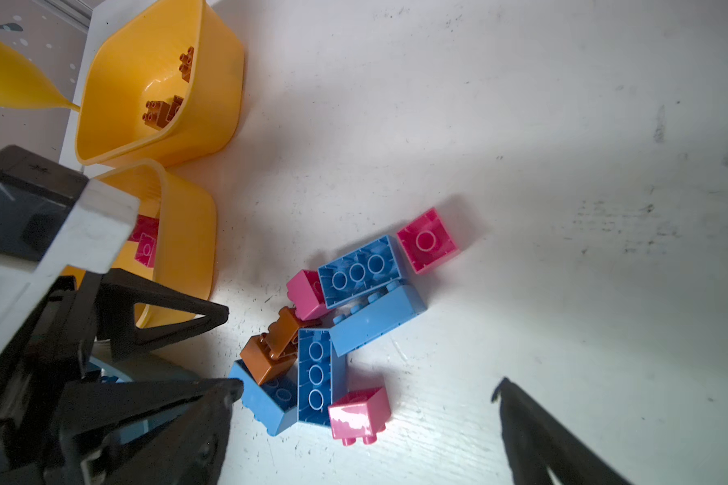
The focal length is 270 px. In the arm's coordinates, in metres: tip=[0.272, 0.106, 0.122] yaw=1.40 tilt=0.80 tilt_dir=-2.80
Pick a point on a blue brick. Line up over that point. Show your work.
Blue brick: at (271, 401)
Spot straight below the gripper: (437, 351)
Error right in the image ≈ -0.119 m
Error up in the image ≈ -0.038 m
Image right, in the arm's axes = (cos(yaw), sin(yaw)) = (cos(1.40), sin(1.40)) = (0.170, 0.985)
Image up, in the arm's axes = (-sin(yaw), cos(yaw)) = (-0.985, 0.170)
Move = error right × image right + error up × image up = -0.119 × (0.170, 0.985) + (-0.038) × (-0.985, 0.170) = (0.017, -0.124) m
New position = tip + move = (0.272, 0.106) + (0.017, -0.124) = (0.289, -0.018) m
Distance to move = √(0.017² + (-0.124)²) = 0.125 m
Lined up before the move (within 0.02 m)? 0.125 ≥ 0.02, so no
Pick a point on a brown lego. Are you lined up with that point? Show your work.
Brown lego: at (265, 369)
Spot straight below the gripper: (437, 351)
Error right in the image ≈ -0.127 m
Error up in the image ≈ -0.018 m
Image right, in the arm's axes = (cos(yaw), sin(yaw)) = (cos(1.40), sin(1.40)) = (0.170, 0.985)
Image up, in the arm's axes = (-sin(yaw), cos(yaw)) = (-0.985, 0.170)
Move = error right × image right + error up × image up = -0.127 × (0.170, 0.985) + (-0.018) × (-0.985, 0.170) = (-0.004, -0.128) m
New position = tip + move = (0.272, 0.106) + (-0.004, -0.128) = (0.268, -0.022) m
Distance to move = √((-0.004)² + (-0.128)²) = 0.128 m
Lined up (within 0.02 m)? 0.128 ≥ 0.02, so no
